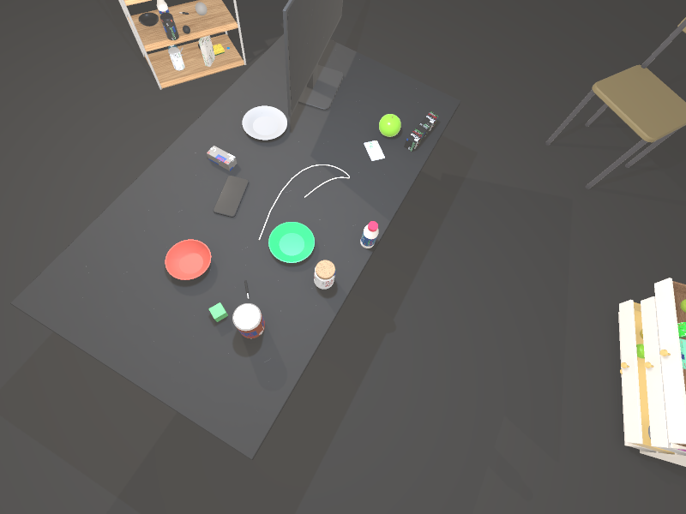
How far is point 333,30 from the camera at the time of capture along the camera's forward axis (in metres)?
1.415

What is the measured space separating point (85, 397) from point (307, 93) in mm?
1570

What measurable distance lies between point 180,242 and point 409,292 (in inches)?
46.16

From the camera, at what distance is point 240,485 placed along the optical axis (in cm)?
148.7

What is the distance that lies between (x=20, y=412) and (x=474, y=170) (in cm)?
256.6

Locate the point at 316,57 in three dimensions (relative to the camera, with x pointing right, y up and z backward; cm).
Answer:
(-9.4, 71.8, -131.7)

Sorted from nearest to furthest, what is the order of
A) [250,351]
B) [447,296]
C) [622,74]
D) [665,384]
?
[250,351]
[665,384]
[447,296]
[622,74]

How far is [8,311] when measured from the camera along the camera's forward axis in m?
1.669

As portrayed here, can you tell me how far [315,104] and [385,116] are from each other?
278mm

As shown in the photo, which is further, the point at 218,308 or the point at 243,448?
the point at 218,308

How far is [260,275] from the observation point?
1119 millimetres

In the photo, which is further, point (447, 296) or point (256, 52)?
point (256, 52)

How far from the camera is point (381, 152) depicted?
4.440 ft

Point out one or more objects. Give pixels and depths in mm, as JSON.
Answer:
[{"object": "cube", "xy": [218, 312], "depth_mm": 1027}, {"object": "can", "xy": [249, 320], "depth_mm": 951}, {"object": "box", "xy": [221, 158], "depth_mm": 1234}, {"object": "bowl", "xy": [188, 259], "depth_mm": 1112}]

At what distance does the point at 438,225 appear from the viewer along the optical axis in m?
2.074

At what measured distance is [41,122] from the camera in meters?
2.096

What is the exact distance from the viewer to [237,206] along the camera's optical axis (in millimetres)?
1197

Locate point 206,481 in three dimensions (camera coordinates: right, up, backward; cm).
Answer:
(-55.4, -91.1, -148.1)
